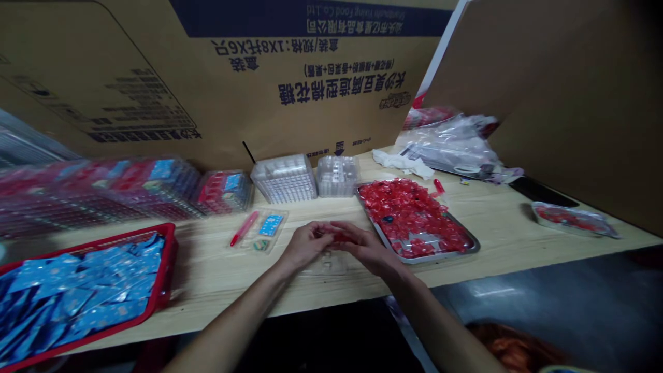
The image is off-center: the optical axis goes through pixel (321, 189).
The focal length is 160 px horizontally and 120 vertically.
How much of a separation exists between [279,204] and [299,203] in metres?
0.06

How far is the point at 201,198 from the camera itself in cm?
41.0

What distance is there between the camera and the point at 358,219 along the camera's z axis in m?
0.44

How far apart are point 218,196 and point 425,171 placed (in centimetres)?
65.1

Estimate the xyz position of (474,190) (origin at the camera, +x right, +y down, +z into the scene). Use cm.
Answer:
(47.9, 0.5, 51.6)

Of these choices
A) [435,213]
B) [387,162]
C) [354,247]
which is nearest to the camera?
[354,247]

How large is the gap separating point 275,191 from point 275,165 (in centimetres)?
9.7

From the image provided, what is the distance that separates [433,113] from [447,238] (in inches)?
36.08

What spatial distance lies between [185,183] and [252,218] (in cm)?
20.1

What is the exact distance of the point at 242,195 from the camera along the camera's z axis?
455 millimetres

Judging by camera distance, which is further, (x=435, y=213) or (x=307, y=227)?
(x=435, y=213)

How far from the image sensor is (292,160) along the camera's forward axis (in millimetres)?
450

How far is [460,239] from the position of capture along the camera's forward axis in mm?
373

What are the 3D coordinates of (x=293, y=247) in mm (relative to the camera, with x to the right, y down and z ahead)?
(-49, 134, 285)

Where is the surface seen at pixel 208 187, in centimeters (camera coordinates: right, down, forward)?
(-30.3, -0.5, 44.0)

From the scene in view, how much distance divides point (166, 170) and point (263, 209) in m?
0.26

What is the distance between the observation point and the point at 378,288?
31.0cm

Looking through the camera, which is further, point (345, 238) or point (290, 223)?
point (290, 223)

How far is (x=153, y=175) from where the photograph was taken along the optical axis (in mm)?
369

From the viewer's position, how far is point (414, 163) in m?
0.59

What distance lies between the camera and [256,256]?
0.37 metres

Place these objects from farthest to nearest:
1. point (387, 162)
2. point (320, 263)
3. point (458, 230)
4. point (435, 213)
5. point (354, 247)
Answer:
point (387, 162)
point (435, 213)
point (458, 230)
point (320, 263)
point (354, 247)

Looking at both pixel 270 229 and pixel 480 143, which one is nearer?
pixel 270 229
